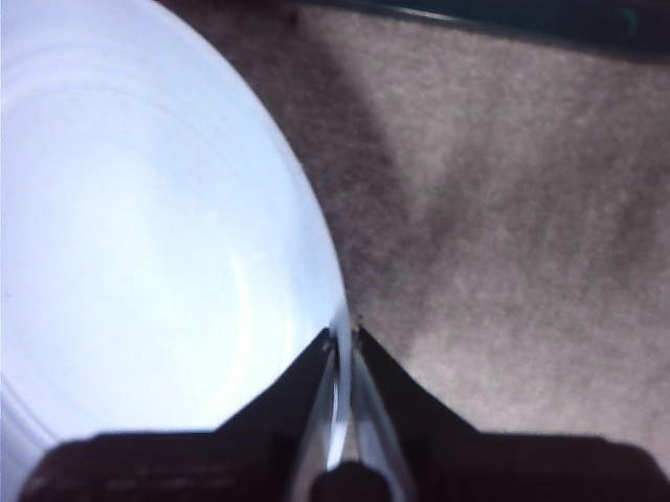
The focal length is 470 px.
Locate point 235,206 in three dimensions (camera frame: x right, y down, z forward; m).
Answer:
(-0.032, -0.013, 0.141)

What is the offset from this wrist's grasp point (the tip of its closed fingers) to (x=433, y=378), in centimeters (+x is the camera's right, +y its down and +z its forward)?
(2.5, 0.8, 1.4)

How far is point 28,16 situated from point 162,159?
0.058 metres

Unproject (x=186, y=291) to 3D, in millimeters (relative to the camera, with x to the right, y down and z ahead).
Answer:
(-51, 14, 153)

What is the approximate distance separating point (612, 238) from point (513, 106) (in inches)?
1.58

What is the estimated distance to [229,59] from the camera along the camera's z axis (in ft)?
0.438

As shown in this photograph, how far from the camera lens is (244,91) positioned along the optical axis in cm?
12.8

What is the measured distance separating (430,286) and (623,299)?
0.154 ft

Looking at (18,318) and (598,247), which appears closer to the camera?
(598,247)

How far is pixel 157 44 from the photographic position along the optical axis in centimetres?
13.1

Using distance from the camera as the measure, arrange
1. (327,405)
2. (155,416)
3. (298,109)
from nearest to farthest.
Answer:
(327,405)
(298,109)
(155,416)

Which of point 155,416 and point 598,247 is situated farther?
point 155,416

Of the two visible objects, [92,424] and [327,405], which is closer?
[327,405]

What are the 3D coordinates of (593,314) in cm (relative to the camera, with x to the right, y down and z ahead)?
(6.3, 1.6, 12.0)

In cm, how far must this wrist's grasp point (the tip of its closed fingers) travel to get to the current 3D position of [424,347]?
2.6

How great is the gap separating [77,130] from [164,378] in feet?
0.285

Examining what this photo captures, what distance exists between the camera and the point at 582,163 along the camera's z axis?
11.3 centimetres

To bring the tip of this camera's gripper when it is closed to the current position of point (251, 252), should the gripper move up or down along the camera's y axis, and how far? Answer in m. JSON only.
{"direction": "up", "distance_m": 0.029}

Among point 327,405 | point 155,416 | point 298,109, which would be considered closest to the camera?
point 327,405

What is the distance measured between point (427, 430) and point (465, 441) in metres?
0.024

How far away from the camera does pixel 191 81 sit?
0.133 m

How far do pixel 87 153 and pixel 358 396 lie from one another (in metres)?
0.115

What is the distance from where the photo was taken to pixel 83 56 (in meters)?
0.142

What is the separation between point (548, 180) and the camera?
4.57 inches

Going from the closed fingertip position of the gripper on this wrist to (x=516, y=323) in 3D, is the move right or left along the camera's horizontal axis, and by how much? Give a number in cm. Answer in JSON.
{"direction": "right", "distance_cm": 4.5}

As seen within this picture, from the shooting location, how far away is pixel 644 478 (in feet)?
0.175

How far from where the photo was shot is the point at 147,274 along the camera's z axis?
6.17 inches
